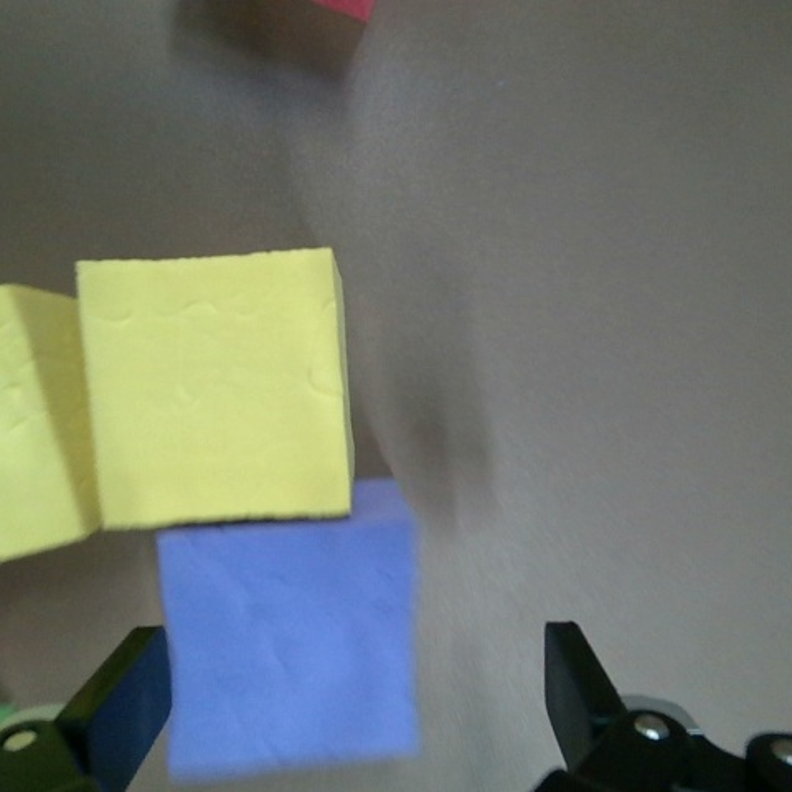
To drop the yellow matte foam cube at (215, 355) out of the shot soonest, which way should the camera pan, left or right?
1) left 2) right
2) right
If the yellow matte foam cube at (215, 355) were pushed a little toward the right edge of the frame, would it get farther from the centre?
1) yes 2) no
2) no
